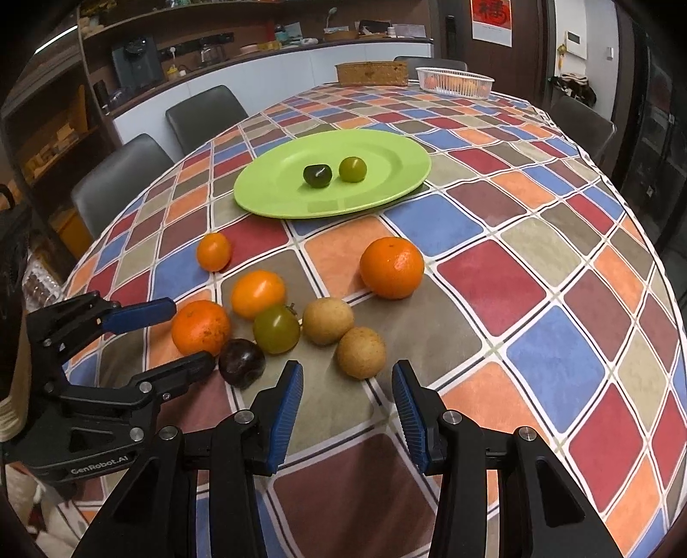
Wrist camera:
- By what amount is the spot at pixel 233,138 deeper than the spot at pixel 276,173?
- Around 18.2cm deeper.
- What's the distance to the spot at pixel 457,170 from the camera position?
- It's roughly 26.8cm from the lens.
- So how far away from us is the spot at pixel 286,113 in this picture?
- Close to 54.6cm.
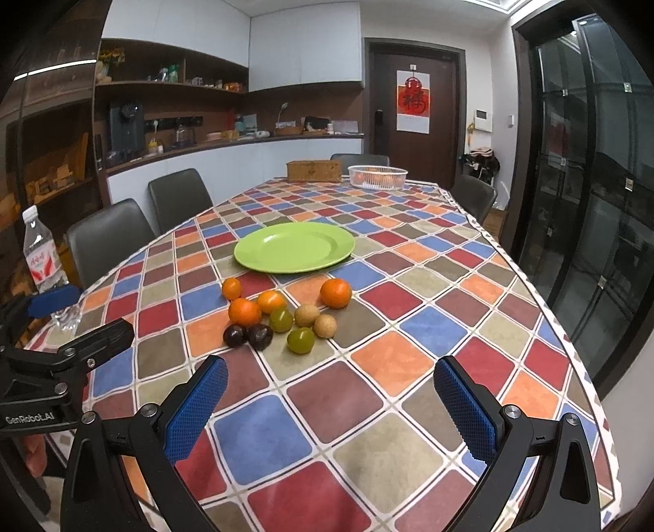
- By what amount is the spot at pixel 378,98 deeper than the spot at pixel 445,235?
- Around 143.2cm deeper.
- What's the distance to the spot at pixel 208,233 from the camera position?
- It's roughly 57.9cm from the lens.
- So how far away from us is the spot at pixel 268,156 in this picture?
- Close to 203.7cm.
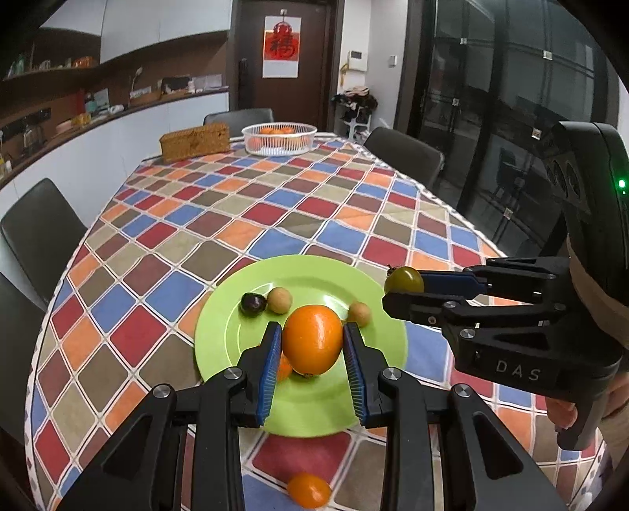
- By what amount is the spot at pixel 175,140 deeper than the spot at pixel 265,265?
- Around 34.4cm deeper.
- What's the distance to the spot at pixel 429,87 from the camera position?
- It's roughly 127.6cm from the lens.
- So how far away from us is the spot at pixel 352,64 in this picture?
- Close to 161.7cm.
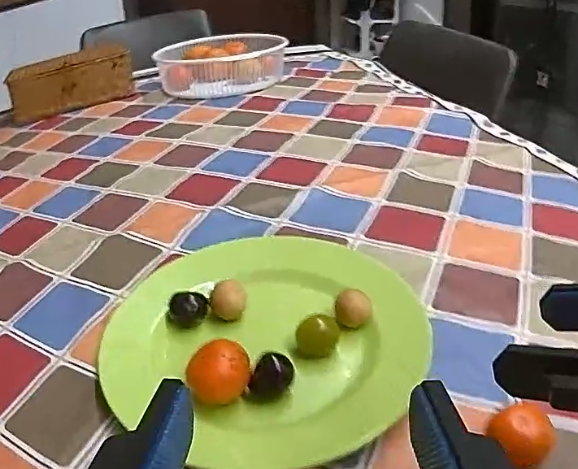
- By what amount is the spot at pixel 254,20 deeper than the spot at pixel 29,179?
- Around 173.7cm deeper.
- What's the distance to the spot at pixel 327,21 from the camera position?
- It's roughly 230.3cm from the lens.
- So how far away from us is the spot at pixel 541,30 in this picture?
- Close to 156.0cm.
